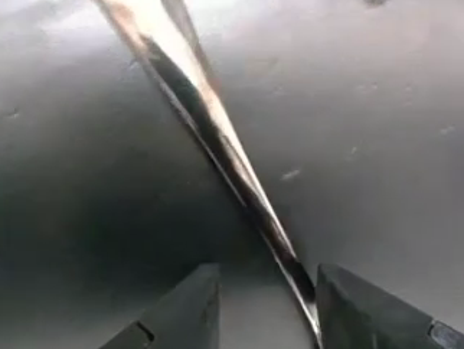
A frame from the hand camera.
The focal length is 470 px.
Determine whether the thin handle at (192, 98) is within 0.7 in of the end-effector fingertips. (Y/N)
N
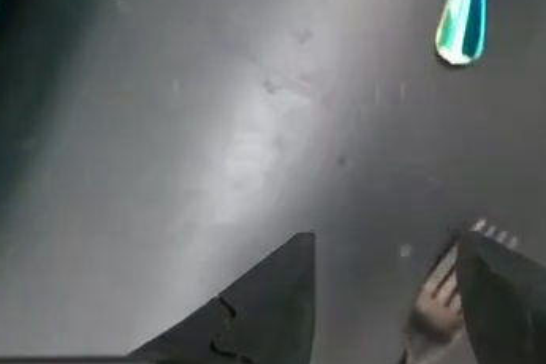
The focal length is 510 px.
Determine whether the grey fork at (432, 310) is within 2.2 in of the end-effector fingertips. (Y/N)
N
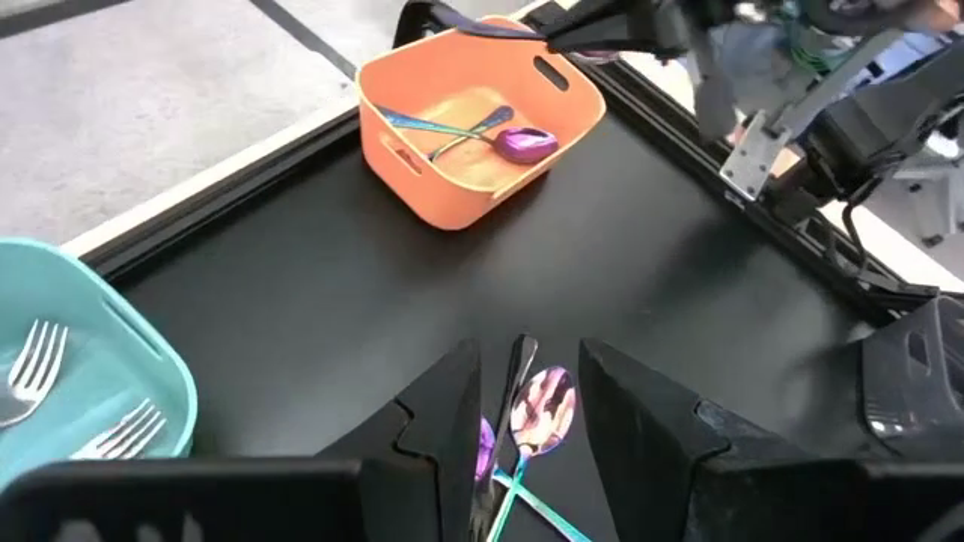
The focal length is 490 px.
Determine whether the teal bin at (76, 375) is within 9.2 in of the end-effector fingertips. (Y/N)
N
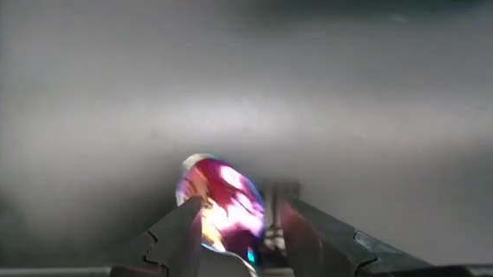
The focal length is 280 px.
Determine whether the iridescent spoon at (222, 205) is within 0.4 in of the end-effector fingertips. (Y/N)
N
